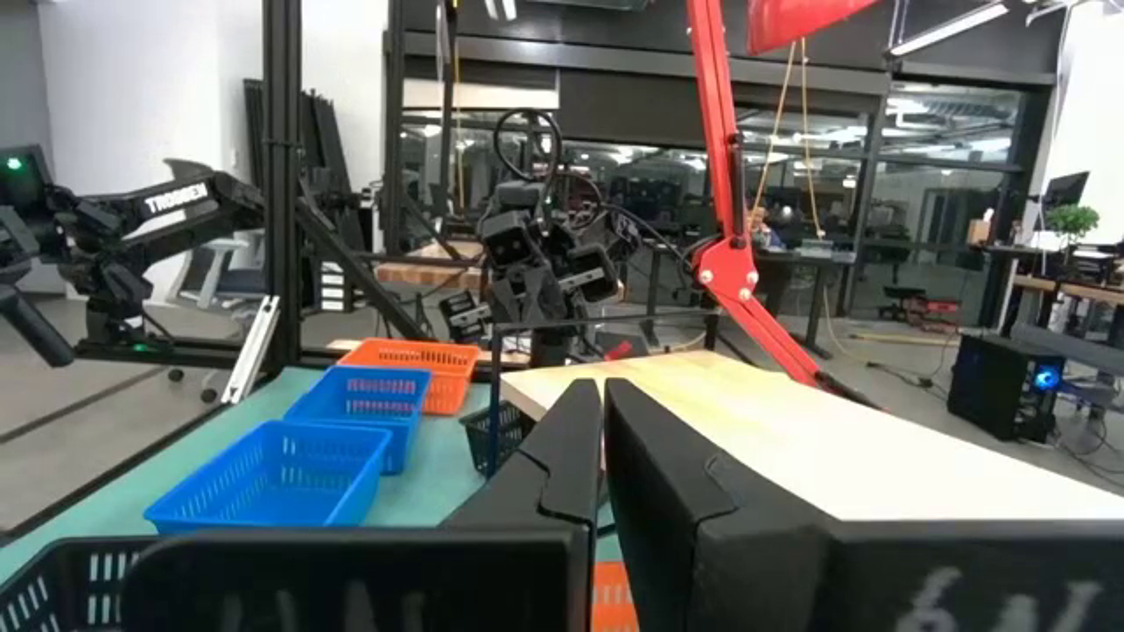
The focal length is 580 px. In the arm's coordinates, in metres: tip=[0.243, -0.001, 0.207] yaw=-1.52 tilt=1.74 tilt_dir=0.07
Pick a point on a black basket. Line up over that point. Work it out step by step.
Black basket: at (60, 594)
Where the gripper would land: below the picture
Error right in the picture: about -0.260 m
Error up in the picture: about 0.165 m
Picture right, in the arm's axes = (cos(yaw), sin(yaw)) = (cos(-1.52), sin(-1.52)) = (0.051, -0.999)
Picture up, in the arm's axes = (-sin(yaw), cos(yaw)) = (0.999, 0.051)
Move = error right * picture right + error up * picture up = -0.260 * (0.051, -0.999) + 0.165 * (0.999, 0.051) = (0.152, 0.268) m
New position = tip + move = (0.243, -0.001) + (0.152, 0.268) = (0.395, 0.267) m
Length of the move = sqrt(0.152^2 + 0.268^2) = 0.308 m
Lined up before the move (within 0.02 m)? 0.308 >= 0.02, so no
